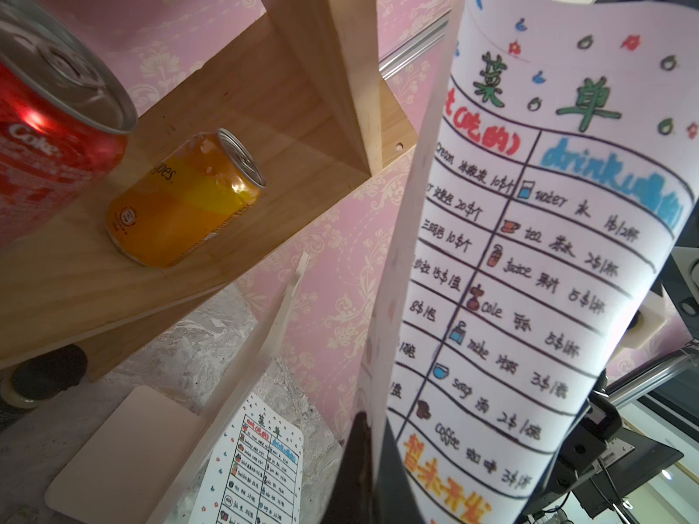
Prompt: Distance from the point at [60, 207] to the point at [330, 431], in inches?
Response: 31.6in

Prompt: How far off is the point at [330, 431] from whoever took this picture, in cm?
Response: 79.9cm

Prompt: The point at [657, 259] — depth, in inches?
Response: 4.3in

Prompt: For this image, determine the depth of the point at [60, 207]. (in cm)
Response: 13.7cm

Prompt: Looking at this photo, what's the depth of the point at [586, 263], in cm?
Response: 11.3cm

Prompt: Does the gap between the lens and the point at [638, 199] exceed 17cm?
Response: no

